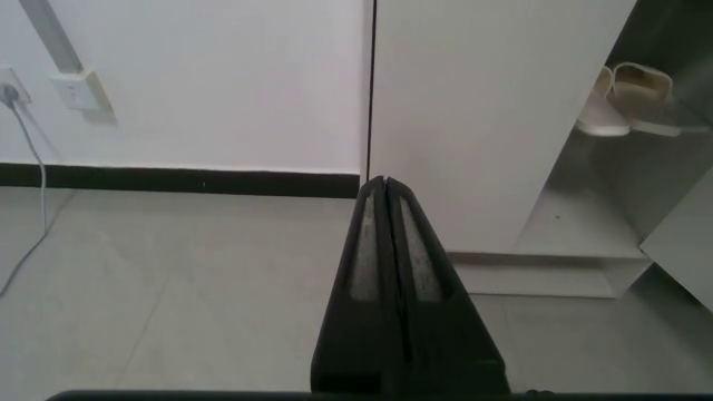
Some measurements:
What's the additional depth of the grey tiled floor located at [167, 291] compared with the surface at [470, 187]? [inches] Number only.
8.7
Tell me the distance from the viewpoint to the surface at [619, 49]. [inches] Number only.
27.1
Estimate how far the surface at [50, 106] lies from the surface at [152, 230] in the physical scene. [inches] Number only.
13.9
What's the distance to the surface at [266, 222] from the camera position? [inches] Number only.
35.6
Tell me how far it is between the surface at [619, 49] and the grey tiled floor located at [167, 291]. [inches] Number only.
40.3
